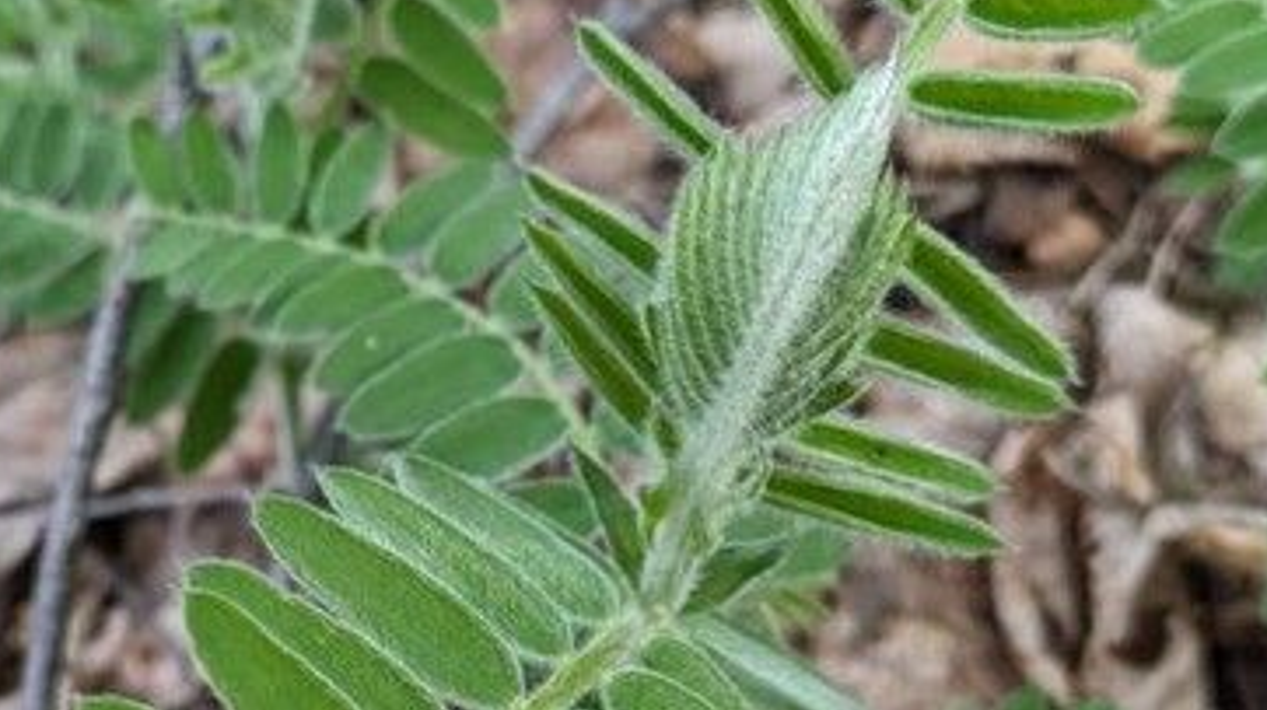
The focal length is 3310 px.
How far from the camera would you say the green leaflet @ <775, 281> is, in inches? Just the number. 10.1
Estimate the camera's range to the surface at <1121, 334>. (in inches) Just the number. 16.9
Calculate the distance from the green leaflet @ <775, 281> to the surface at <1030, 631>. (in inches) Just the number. 6.4
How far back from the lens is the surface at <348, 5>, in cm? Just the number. 38.5
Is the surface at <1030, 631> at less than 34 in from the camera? yes
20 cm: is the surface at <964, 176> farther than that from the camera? yes
